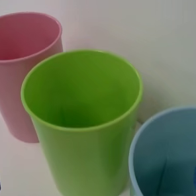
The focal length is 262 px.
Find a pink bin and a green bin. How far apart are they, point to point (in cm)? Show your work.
Pink bin: pixel (13, 64), depth ≈ 40.0 cm
Green bin: pixel (81, 133), depth ≈ 30.4 cm
Gap across the image ≈ 14.5 cm
Depth gap = 40.0 - 30.4 = 9.6 cm
Total distance = √(gap across the image² + depth gap²) = √(14.5² + 9.6²) = 17.4 cm
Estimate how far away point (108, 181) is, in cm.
41.2
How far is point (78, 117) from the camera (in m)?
0.503
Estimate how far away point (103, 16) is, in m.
0.503
